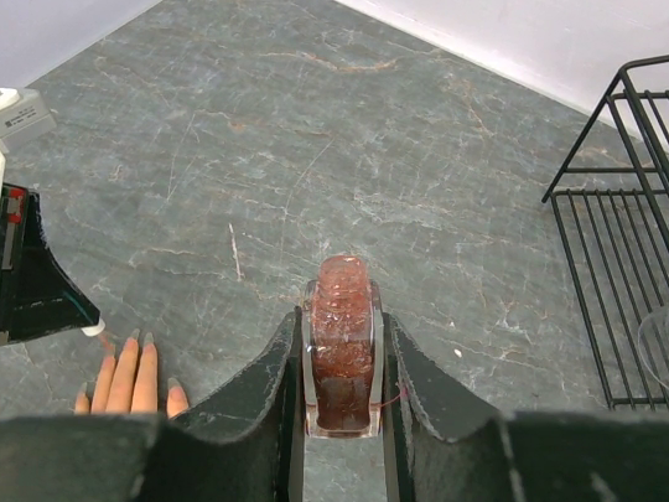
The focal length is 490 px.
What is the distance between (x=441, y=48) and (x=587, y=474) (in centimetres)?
67.8

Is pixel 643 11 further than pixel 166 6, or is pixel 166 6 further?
pixel 166 6

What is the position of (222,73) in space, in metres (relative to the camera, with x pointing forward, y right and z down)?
(0.617, -0.141, -0.223)

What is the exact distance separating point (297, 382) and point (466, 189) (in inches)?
17.46

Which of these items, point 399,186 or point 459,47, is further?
point 459,47

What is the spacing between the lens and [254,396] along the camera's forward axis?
8.8 cm

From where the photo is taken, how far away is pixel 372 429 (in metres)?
0.120

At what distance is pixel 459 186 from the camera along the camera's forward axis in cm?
51.5

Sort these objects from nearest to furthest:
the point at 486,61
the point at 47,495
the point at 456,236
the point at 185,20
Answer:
1. the point at 47,495
2. the point at 456,236
3. the point at 486,61
4. the point at 185,20

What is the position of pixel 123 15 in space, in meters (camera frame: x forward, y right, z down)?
(0.754, -0.323, -0.360)

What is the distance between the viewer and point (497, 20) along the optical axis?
0.591 meters

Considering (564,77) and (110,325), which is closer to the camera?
(110,325)

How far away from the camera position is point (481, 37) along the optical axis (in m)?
0.619

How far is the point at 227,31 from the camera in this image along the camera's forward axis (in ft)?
2.168

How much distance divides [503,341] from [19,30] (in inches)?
27.97

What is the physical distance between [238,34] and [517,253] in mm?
467

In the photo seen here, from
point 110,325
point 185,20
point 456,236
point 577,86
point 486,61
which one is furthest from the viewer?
point 185,20

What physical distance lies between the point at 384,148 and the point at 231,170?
6.75 inches

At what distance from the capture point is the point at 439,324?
433mm

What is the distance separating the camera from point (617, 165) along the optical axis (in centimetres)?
52.5

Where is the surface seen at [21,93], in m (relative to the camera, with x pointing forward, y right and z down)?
(0.287, -0.181, -0.091)

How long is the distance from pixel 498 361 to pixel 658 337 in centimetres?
14.4

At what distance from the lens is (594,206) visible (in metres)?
0.496
